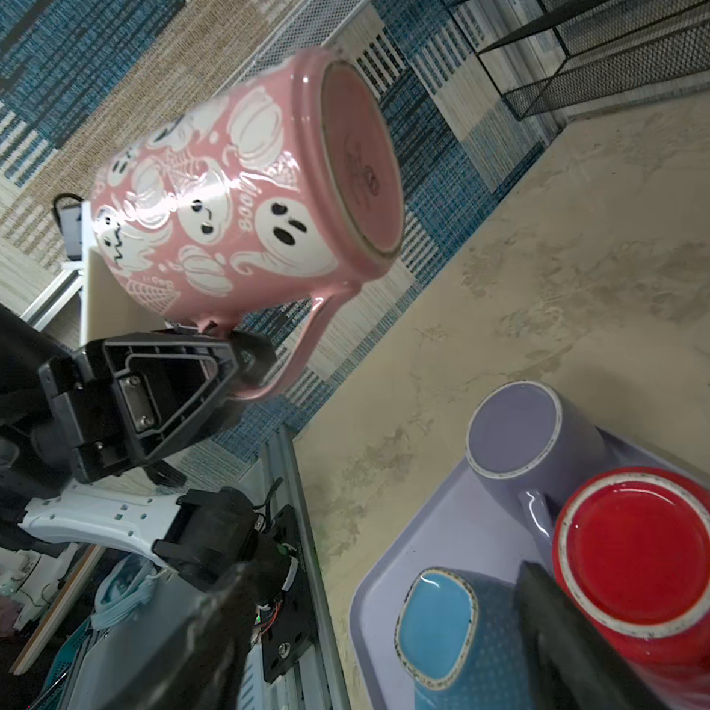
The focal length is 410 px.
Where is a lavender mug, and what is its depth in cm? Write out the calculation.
Pixel: (534, 447)
Edge pixels: (496, 500), (593, 425)
Apparent span = sqrt((593 - 496)**2 + (500 - 425)**2) = 123 px
Actual span ~ 8.0 cm
Depth = focal length * actual span / apparent span = 410 * 8.0 / 123 = 26.7 cm
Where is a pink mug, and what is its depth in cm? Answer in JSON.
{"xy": [250, 209], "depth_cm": 13.6}
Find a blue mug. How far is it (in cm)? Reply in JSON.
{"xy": [458, 627], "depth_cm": 20.3}
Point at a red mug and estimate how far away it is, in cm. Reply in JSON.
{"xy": [659, 565], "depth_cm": 17.7}
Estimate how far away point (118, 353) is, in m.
0.219
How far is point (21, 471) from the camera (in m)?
0.286
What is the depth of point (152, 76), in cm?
55.9
